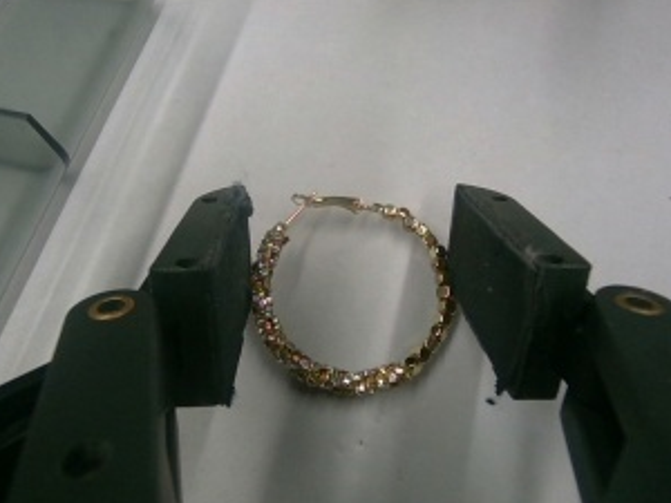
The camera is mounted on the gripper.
So how far is the point at [390, 289] from the point at [493, 86], in cm?
Answer: 6.3cm
How far away does the point at [247, 358] sit from the point where this was shot, in cm?
Answer: 10.2cm
More than 26cm between the camera and the point at [318, 90]?
Answer: nope
Quick one: depth of the point at [30, 461], in cm?
Answer: 4.6cm
